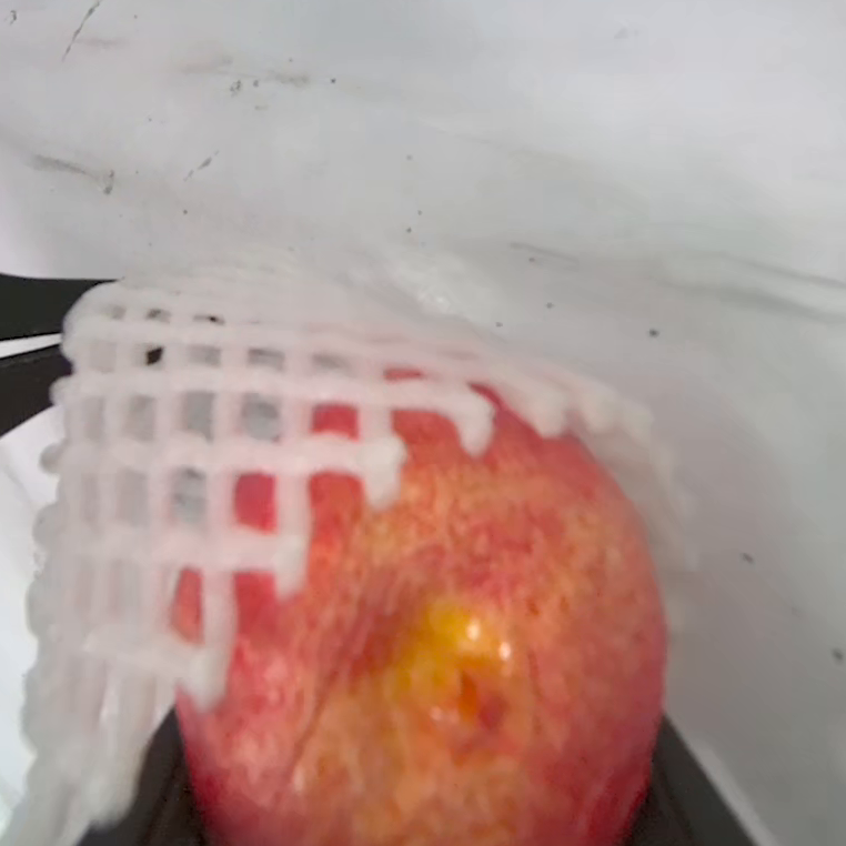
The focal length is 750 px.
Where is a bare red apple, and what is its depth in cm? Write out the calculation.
Position in the image: (418, 757)
Endpoints: (306, 579), (630, 821)
Size in pixels = sqrt((630 - 306)**2 + (821 - 579)**2) = 404 px
Physical size ~ 3.8 cm
Distance = focal length * physical size / size in pixels = 750 * 3.8 / 404 = 7.1 cm
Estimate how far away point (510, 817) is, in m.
0.065
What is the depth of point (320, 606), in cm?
7.0
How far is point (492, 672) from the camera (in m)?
0.067
